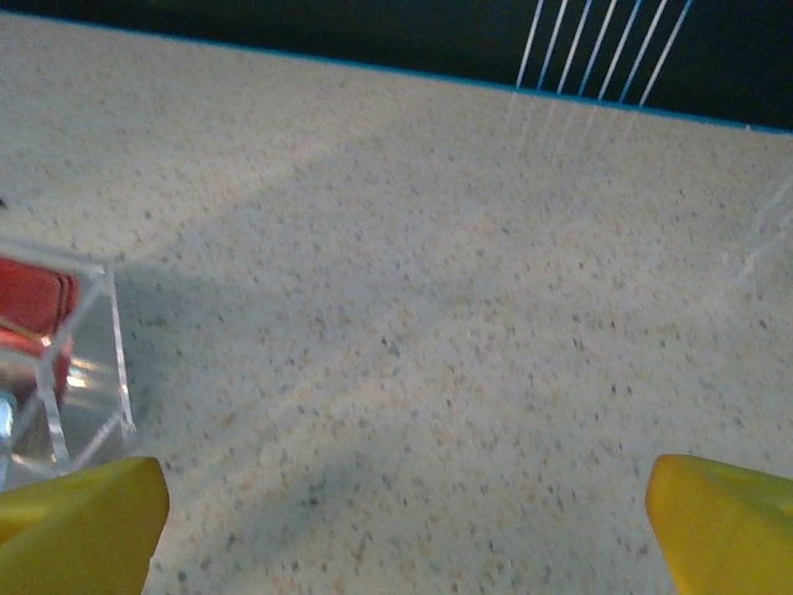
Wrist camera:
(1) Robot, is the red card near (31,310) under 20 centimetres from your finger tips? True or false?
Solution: True.
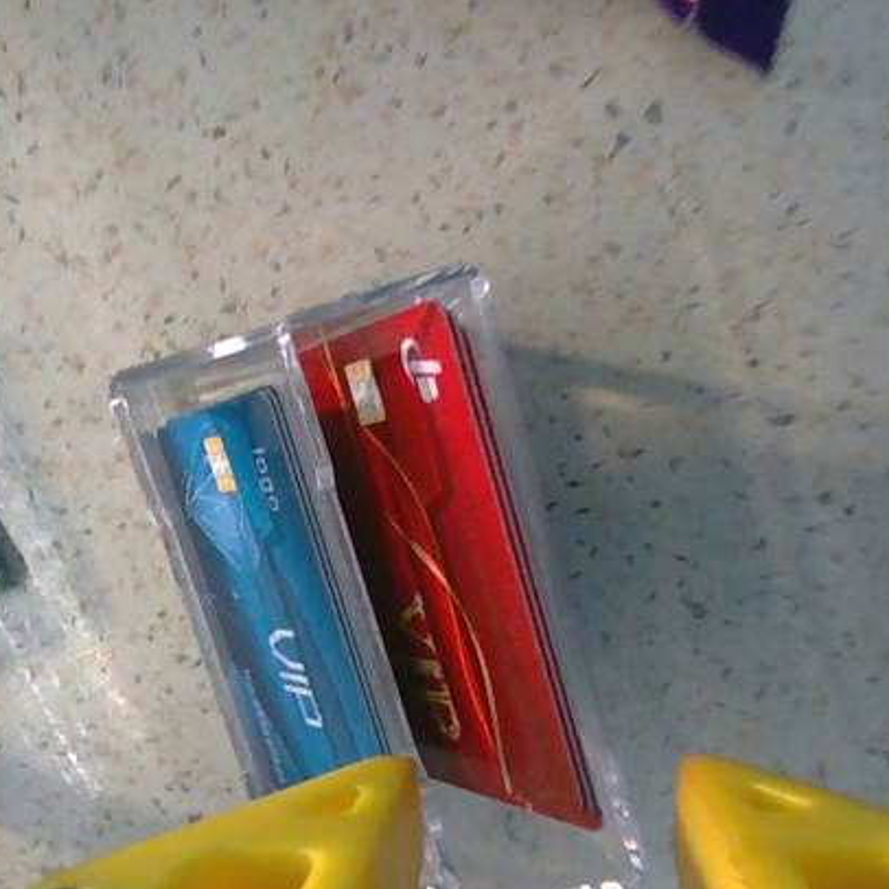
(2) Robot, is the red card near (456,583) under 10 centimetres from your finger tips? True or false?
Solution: True.
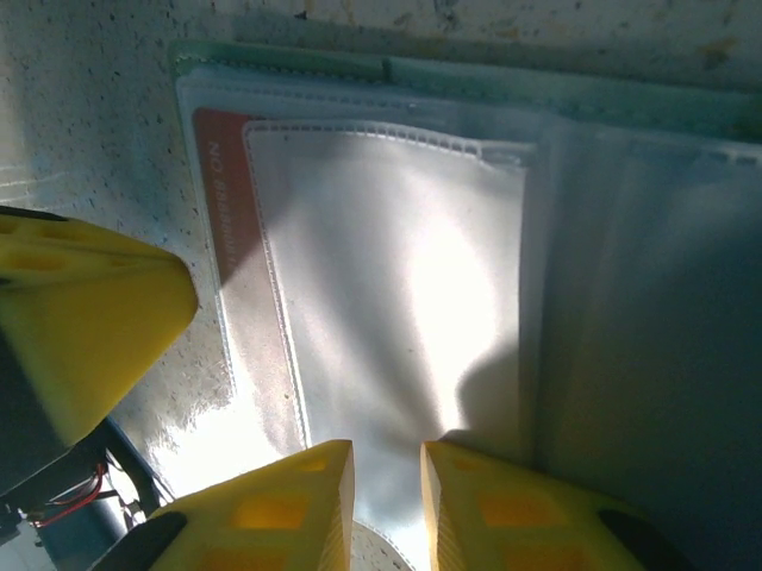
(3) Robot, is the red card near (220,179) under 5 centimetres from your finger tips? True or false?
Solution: False.
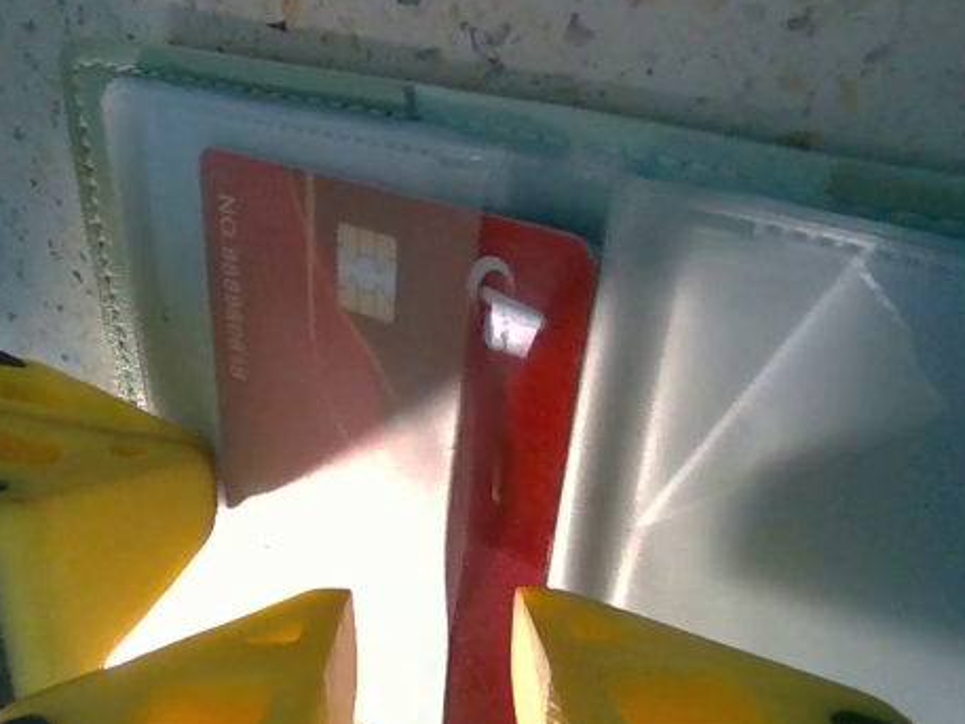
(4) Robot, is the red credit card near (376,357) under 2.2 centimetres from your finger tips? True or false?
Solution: False.
